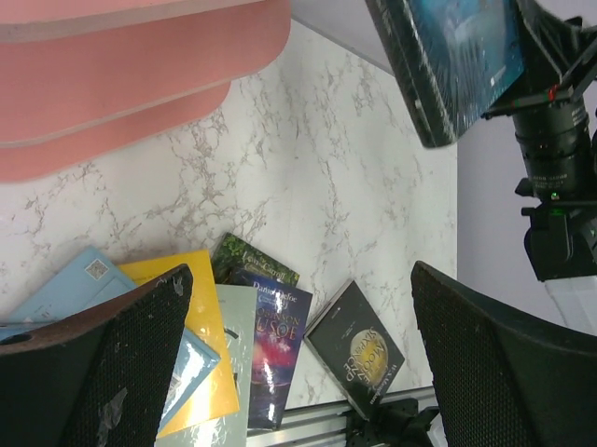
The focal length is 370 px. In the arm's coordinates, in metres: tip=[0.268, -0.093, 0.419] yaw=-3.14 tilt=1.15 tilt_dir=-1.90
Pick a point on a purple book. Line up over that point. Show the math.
Purple book: pixel (283, 304)
Going straight down, the gripper lands at: (122, 280)
Error right in the image ≈ 0.230 m
Error up in the image ≈ -0.037 m
Image right, in the arm's axes = (cos(yaw), sin(yaw)) = (cos(-3.14), sin(-3.14)) = (-1.000, -0.002)
Image up, in the arm's axes = (-sin(yaw), cos(yaw)) = (0.002, -1.000)
Move = error right · image right + error up · image up = 0.230 · (-1.000, -0.002) + (-0.037) · (0.002, -1.000) = (-0.230, 0.037) m
Target = tip + move = (0.268, -0.093) + (-0.230, 0.037) = (0.038, -0.056) m
Length of the move = √((-0.230)² + 0.037²) = 0.233 m
Already lined up (within 0.02 m)? 0.233 ≥ 0.02, so no
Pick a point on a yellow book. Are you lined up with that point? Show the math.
Yellow book: pixel (215, 399)
Going straight down, the gripper lands at: (122, 280)
Error right in the image ≈ 0.107 m
Error up in the image ≈ -0.151 m
Image right, in the arm's axes = (cos(yaw), sin(yaw)) = (cos(-3.14), sin(-3.14)) = (-1.000, -0.002)
Image up, in the arm's axes = (-sin(yaw), cos(yaw)) = (0.002, -1.000)
Move = error right · image right + error up · image up = 0.107 · (-1.000, -0.002) + (-0.151) · (0.002, -1.000) = (-0.107, 0.151) m
Target = tip + move = (0.268, -0.093) + (-0.107, 0.151) = (0.161, 0.058) m
Length of the move = √((-0.107)² + 0.151²) = 0.185 m
Lined up (within 0.02 m)? 0.185 ≥ 0.02, so no
